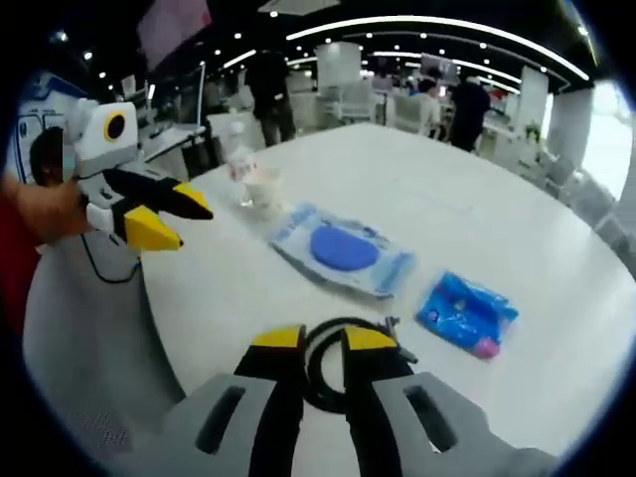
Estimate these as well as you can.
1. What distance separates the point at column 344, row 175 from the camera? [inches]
20.9 inches
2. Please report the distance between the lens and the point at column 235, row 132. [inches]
13.6 inches
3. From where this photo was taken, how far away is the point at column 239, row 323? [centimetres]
23.3 centimetres
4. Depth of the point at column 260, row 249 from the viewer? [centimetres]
33.3 centimetres
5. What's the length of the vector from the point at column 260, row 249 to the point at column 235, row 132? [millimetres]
230 millimetres
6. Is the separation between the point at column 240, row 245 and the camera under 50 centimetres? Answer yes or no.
Yes
